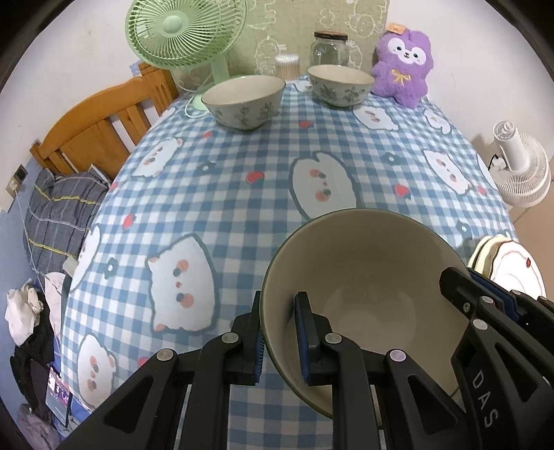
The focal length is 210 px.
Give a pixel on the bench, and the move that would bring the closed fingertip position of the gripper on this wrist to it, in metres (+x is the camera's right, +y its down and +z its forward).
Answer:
[242, 193], offset (-0.043, -0.091, 0.110)

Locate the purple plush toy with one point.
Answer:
(403, 68)

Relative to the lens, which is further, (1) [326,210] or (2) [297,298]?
(1) [326,210]

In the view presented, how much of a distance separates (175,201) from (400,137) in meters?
0.364

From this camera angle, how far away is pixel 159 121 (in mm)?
361

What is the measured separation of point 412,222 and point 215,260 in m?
0.174

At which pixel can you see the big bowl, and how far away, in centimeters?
(364, 277), 14.0 centimeters

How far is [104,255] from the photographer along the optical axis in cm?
21.3

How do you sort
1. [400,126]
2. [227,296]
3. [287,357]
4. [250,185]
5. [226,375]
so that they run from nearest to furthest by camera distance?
[226,375] → [287,357] → [227,296] → [250,185] → [400,126]

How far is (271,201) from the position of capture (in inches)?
9.15

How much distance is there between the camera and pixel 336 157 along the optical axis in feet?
0.865

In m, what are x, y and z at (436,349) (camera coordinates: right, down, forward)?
(0.096, 0.066, 0.092)

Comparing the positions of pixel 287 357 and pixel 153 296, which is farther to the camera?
pixel 153 296

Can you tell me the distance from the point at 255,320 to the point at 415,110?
52.1cm

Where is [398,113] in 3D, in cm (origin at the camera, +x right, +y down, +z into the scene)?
(24.1, -26.1, 32.3)

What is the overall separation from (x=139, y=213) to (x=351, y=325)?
10.86 inches

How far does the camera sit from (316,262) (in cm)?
12.9

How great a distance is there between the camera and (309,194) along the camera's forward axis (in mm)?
234

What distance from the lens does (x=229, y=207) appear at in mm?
232

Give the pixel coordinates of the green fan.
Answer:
[185,33]

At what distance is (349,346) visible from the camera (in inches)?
2.81
